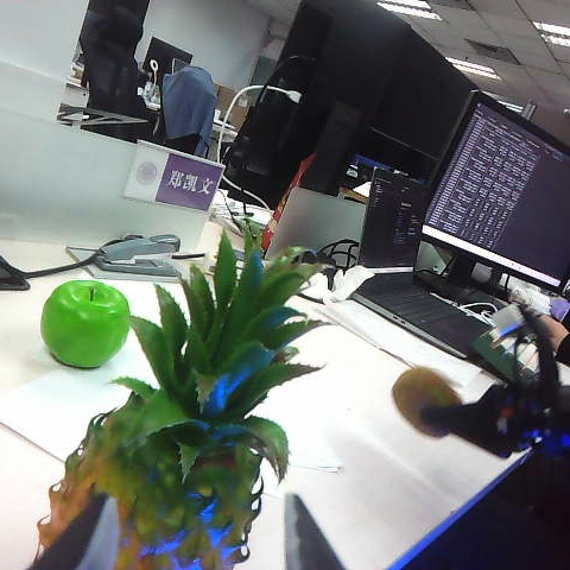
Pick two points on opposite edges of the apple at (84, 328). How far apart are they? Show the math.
Real size ~ 8.0 cm
Endpoints: (84, 280), (84, 367)
Size in pixels = 367 - 280 = 87 px
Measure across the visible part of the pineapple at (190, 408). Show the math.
Real size ~ 8.4 cm
Endpoints: (123, 378), (287, 452)
Size in pixels = sqrt((287 - 123)**2 + (452 - 378)**2) = 180 px
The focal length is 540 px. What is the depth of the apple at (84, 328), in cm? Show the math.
Depth = focal length * real size / size in pixels = 540 * 8.0 / 87 = 49.7 cm
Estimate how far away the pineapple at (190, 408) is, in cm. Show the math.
Depth = focal length * real size / size in pixels = 540 * 8.4 / 180 = 25.2 cm
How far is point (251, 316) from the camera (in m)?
0.228
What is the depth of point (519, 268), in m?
1.543
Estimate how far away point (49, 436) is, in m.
0.398
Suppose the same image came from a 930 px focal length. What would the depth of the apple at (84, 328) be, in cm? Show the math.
Depth = focal length * real size / size in pixels = 930 * 8.0 / 87 = 85.5 cm
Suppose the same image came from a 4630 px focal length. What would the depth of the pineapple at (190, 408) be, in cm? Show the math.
Depth = focal length * real size / size in pixels = 4630 * 8.4 / 180 = 216.1 cm
